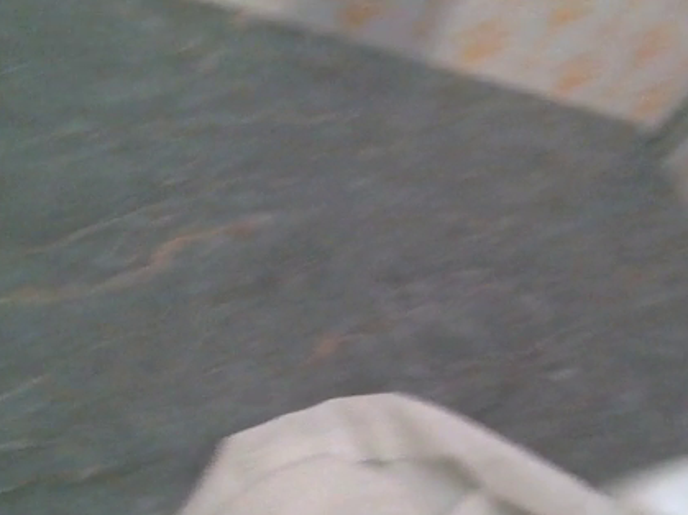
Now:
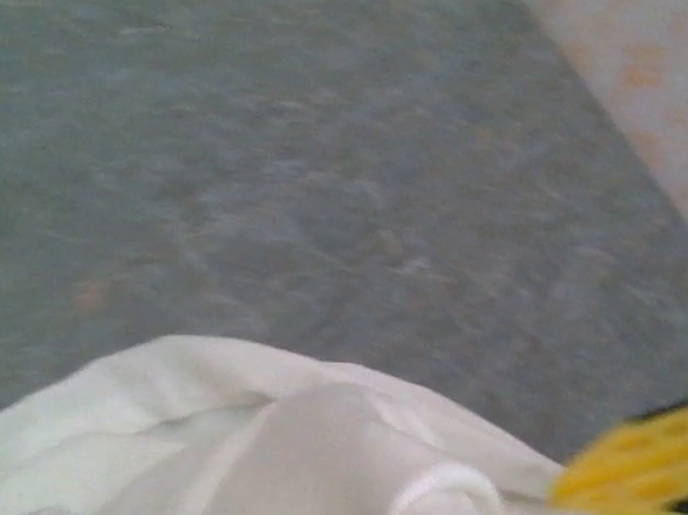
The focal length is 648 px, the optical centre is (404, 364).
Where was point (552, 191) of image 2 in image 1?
[681, 332]
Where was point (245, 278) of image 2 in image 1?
[437, 357]
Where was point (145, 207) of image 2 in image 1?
[370, 287]
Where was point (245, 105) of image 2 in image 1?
[446, 220]
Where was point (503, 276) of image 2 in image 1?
[636, 397]
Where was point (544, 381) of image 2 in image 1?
hidden
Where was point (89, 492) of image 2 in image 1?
[324, 500]
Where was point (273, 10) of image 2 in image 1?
[472, 149]
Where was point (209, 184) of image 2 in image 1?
[416, 278]
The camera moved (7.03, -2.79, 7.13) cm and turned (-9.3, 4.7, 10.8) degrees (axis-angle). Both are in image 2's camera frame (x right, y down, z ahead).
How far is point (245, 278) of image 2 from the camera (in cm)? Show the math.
Same point in image 1: (437, 357)
Lens distortion: small
With the camera's turn undone = (437, 357) rotated by (9.3, -4.7, -10.8) degrees = (372, 250)
Parallax in x = 372 − 245 = 127 px
Pixels from centre = 372 − 404 = -32 px
Depth = (focal length × move right − pixels from centre × move ahead) ÷ parallax = (648 × 7.03 − (-32) × 7.13) ÷ 127 = (4555.44 − (-228.16)) ÷ 127 = 4783.6 ÷ 127 = 37.7 cm
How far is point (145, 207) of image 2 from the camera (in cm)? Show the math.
Same point in image 1: (370, 287)
Lens distortion: small
With the camera's turn undone = (370, 287) rotated by (9.3, -4.7, -10.8) degrees = (290, 190)
Parallax in x = 290 − 145 = 145 px
Pixels from centre = 290 − 404 = -114 px
Depth = (focal length × move right − pixels from centre × move ahead) ÷ parallax = (648 × 7.03 − (-114) × 7.13) ÷ 145 = (4555.44 − (-812.82)) ÷ 145 = 5368.26 ÷ 145 = 37.0 cm
